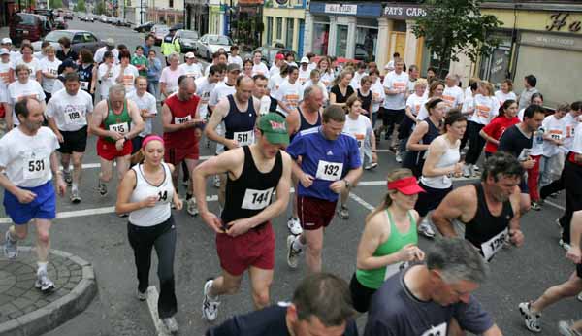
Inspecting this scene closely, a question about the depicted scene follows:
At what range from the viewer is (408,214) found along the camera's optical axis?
12.7ft

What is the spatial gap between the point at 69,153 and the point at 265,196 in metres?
5.01

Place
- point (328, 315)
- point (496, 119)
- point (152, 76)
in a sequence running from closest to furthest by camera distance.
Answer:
point (328, 315), point (496, 119), point (152, 76)

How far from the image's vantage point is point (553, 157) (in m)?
9.27

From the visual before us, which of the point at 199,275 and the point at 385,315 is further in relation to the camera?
the point at 199,275

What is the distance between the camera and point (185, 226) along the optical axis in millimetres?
7062

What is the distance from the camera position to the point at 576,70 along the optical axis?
18.8 m

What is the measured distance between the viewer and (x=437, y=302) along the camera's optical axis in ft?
9.05

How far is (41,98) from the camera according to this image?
9.12m

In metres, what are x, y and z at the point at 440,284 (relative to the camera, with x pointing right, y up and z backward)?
(0.75, -0.58, -2.66)

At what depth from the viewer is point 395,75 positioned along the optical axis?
40.7 ft

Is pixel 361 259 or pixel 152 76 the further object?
pixel 152 76

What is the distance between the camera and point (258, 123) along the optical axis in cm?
401

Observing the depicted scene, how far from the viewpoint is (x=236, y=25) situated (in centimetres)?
5209

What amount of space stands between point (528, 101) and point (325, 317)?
1123cm

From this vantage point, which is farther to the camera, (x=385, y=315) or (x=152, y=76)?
(x=152, y=76)

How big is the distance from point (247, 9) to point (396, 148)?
146 feet

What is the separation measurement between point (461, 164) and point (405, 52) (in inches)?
942

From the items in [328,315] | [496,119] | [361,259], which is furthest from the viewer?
[496,119]

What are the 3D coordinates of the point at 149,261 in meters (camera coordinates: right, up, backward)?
(-1.30, -0.86, -4.88)

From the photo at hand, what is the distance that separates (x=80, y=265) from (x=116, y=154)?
2.31m

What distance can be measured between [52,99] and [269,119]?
16.0 feet

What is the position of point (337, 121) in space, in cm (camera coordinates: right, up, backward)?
(44, 44, -501)
